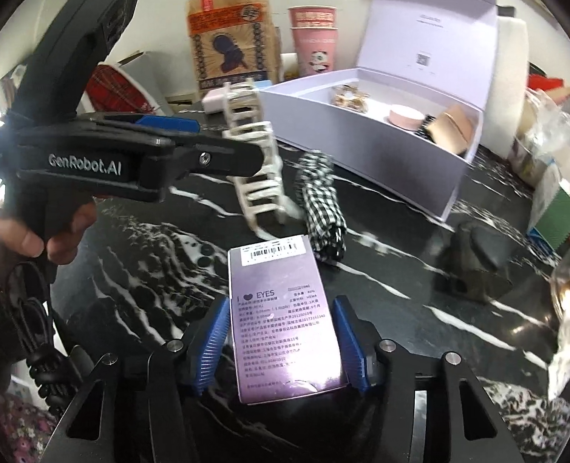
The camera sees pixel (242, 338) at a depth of 0.101 m.
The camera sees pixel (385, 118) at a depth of 0.289 m.
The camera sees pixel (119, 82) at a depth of 0.620 m.
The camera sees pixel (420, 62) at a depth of 0.244 m.
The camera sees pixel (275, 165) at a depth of 0.167 m.
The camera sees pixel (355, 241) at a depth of 0.158 m.
